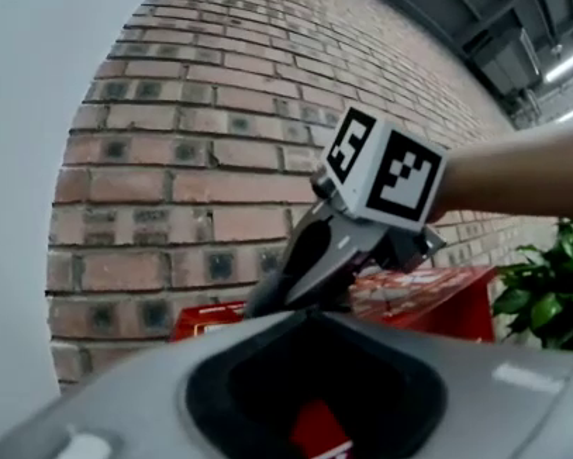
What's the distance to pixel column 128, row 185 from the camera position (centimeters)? About 26.0 centimeters.
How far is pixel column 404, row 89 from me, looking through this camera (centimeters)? I'd estimate 63.0 centimeters.
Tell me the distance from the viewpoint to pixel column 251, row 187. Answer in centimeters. Maybe 33.0 centimeters.
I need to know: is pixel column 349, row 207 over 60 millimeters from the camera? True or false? true
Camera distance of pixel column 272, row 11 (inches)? I'd say 18.1 inches.
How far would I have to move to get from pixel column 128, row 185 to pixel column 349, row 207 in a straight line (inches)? It comes to 11.8 inches.
